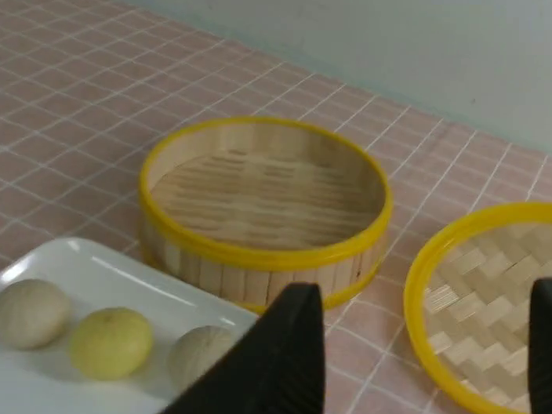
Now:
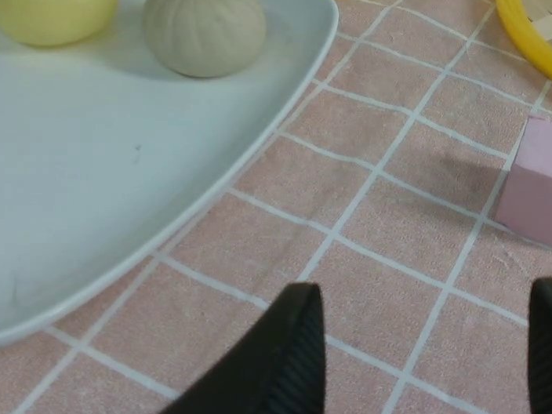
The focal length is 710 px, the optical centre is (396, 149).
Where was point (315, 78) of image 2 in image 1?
hidden
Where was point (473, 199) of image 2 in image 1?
out of view
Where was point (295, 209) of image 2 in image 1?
out of view
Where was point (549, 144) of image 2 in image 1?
out of view
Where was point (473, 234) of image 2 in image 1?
out of view
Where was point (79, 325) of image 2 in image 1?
out of view
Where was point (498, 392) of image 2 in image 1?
out of view
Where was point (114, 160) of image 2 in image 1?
out of view
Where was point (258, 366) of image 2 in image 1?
on the gripper
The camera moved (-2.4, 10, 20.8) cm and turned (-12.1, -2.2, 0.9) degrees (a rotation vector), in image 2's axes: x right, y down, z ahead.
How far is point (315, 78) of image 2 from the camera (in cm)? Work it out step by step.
Same point in image 1: hidden, so can't triangulate
Depth by eye ≈ 34.5 cm
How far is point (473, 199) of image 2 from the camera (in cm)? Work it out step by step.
Same point in image 1: out of view, so can't triangulate
Depth by eye ≈ 29.9 cm
